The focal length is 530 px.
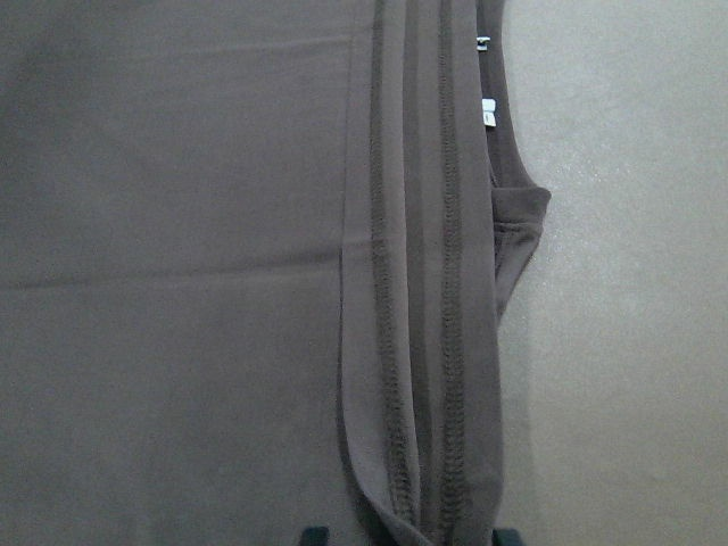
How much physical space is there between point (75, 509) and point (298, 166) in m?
0.176

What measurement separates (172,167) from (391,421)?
17.8 cm

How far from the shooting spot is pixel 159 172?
27.7 centimetres

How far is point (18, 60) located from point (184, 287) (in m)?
0.230

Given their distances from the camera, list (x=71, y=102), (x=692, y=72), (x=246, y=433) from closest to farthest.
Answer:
(x=246, y=433) → (x=692, y=72) → (x=71, y=102)

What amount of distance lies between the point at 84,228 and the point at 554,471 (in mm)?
241

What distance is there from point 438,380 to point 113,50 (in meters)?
0.296

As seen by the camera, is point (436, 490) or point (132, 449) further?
point (132, 449)

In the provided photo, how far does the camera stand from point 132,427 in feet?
0.688

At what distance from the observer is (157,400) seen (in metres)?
0.214

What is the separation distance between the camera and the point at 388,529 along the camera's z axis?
173mm

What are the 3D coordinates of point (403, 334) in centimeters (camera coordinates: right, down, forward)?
(1.5, 2.6, 21.3)

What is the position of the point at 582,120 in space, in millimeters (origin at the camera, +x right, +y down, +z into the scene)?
(108, -75, 261)

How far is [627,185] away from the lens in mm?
239

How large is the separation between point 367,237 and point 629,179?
0.123 meters

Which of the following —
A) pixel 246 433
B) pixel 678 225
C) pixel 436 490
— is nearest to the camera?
pixel 436 490

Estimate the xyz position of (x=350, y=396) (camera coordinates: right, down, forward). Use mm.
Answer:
(-6, 48, 203)

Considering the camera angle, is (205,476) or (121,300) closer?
(205,476)

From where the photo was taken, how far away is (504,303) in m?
0.217

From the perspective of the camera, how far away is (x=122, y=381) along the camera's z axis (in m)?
0.220

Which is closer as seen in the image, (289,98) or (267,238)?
(267,238)

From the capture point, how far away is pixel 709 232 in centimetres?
22.2

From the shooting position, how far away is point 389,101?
282mm
